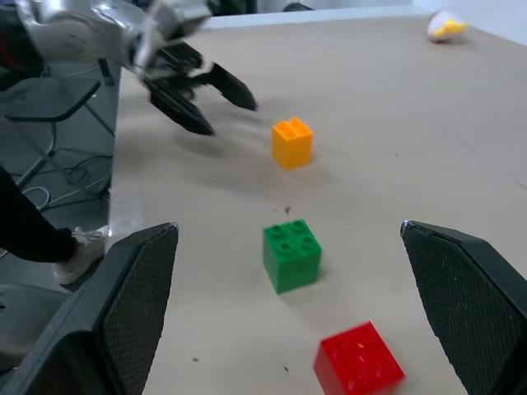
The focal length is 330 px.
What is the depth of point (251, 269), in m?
0.24
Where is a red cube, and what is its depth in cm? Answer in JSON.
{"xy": [356, 364], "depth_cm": 15.3}
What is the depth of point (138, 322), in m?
0.07
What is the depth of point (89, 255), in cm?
110.1
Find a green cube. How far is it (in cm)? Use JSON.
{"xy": [291, 248], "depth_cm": 20.4}
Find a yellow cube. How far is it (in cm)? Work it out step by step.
Position in the image: (291, 139)
Endpoints: (292, 118), (292, 168)
Size in pixels = 168 - 118 = 50 px
True size ≈ 4.9 cm
Distance from the camera = focal length · true size / size in pixels = 330 · 4.9 / 50 = 32.3 cm
